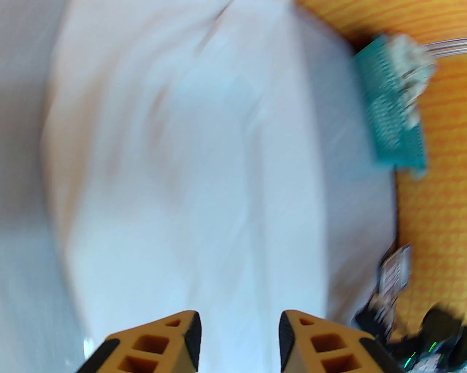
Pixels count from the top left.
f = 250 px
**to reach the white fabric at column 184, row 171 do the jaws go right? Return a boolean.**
False

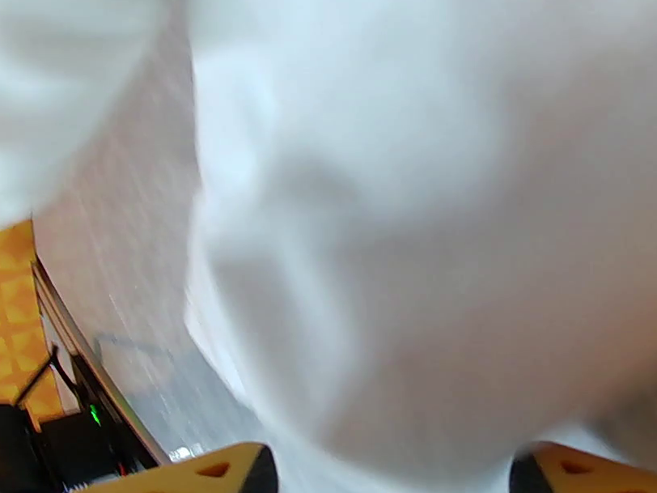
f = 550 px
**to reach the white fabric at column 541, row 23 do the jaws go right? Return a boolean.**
True

